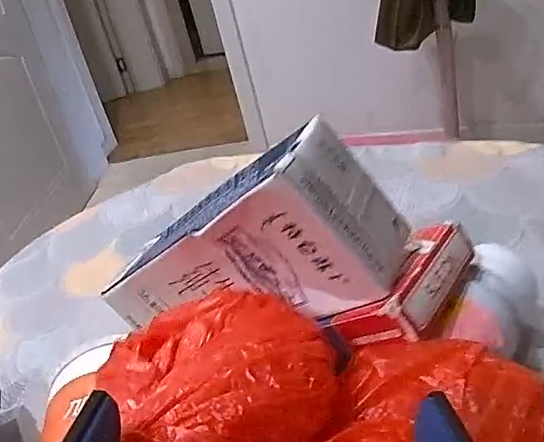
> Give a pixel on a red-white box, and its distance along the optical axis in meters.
(430, 268), 0.17 metres
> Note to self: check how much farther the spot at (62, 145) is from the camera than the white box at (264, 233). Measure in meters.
1.81
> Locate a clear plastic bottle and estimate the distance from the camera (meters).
No clear plastic bottle in view
